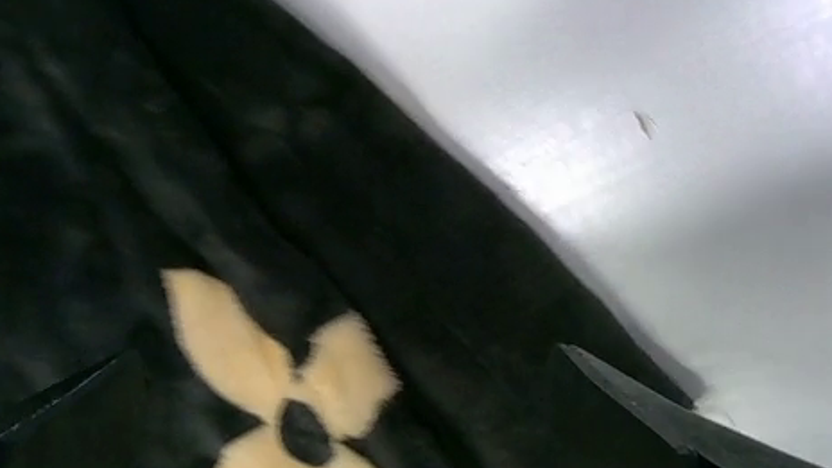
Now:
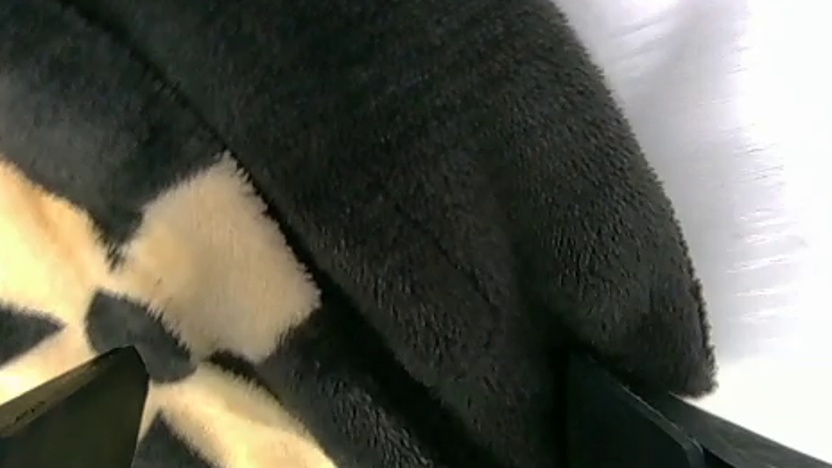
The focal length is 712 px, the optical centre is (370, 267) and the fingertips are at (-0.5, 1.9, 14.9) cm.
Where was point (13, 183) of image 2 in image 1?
[254, 334]
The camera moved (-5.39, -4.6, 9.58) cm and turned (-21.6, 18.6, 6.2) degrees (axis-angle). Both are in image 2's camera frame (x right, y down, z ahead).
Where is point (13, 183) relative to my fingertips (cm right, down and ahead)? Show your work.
In image 1: (254, 334)
Lens distortion: small
Without the rotation = (254, 334) rotated by (21.6, -18.6, -6.2) degrees = (-24, 78)
Parallax in y = 78 - 183 = -105 px
Pixels from centre = 78 - 267 = -189 px
Depth = (focal length * move down - pixels from centre * move ahead) / parallax = (712 * (-4.6) - (-189) * 9.58) / (-105) = (-3275.2 - (-1810.62)) / (-105) = -1464.58 / (-105) = 13.9 cm
Right of the camera = (x - centre x) * depth / focal length = (13 - 370) * 13.9 / 712 = -7.0 cm
Down from the camera = (y - centre y) * depth / focal length = (183 - 267) * 13.9 / 712 = -1.6 cm
From the fingertips = (right, down, depth) - fingertips = (-7.0, -1.6, 13.9) - (-0.5, 1.9, 14.9) = (-6.5, -3.5, -1.0) cm
If I closed now, would that point be between the fingertips? no
